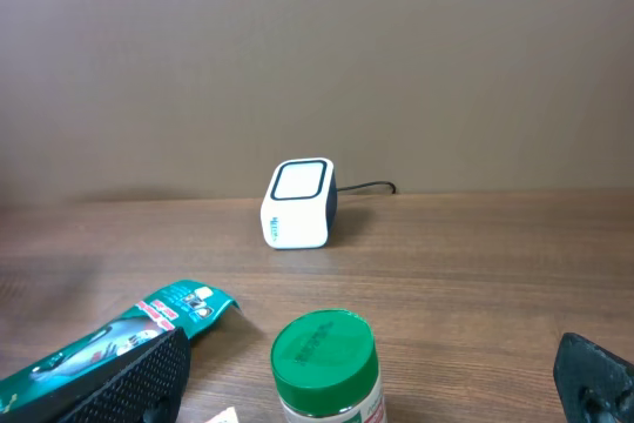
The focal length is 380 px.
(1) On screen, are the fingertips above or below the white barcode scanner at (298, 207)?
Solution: In the photo, the fingertips are below the white barcode scanner at (298, 207).
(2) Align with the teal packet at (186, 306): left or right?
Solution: Hmm, left.
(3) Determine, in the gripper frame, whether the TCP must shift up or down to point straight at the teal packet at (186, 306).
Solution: For pointing at the teal packet at (186, 306), the required vertical shift in gripper coordinates is down.
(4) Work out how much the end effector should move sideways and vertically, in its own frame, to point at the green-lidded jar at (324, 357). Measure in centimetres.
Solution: In the end effector's frame, pointing the fingers straight at the green-lidded jar at (324, 357) calls for a shift of 2.9 cm to the left and 10.3 cm down.
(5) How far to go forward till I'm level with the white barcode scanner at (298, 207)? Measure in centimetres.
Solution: 38.1 cm.
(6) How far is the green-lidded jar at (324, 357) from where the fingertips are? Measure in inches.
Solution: 5.7 in.
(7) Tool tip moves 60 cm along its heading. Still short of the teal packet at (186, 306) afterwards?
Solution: No
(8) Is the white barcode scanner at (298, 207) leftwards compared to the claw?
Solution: Yes
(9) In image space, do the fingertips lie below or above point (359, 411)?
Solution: In the photo, the fingertips are above point (359, 411).
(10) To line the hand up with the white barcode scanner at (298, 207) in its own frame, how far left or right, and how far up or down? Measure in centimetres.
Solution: You'd move 9.8 cm to the left and 13.2 cm down.
